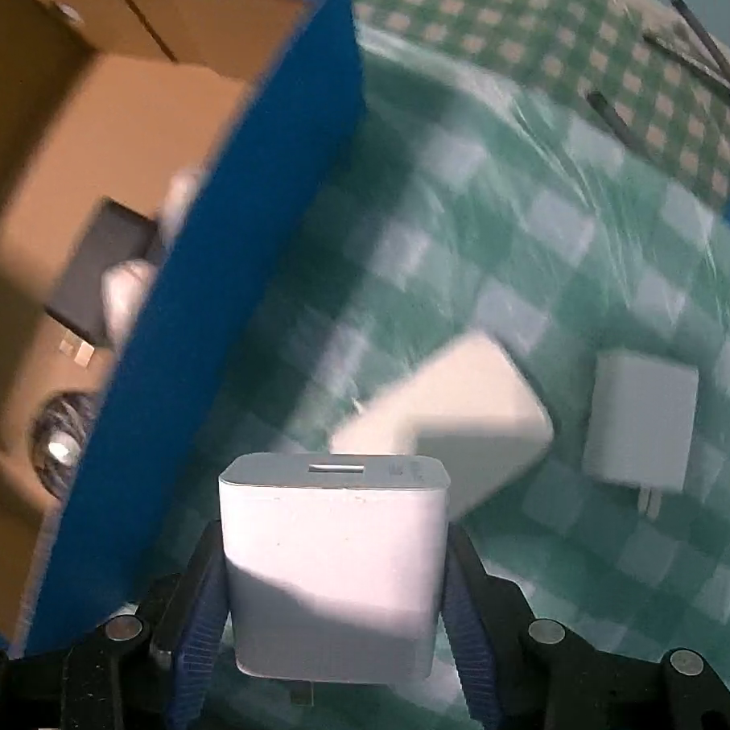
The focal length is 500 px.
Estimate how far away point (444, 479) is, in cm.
10.6
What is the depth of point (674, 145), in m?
0.497
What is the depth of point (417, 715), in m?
0.229
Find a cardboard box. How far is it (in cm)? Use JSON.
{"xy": [92, 73], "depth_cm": 24.1}
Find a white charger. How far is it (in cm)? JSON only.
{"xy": [334, 542], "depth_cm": 10.2}
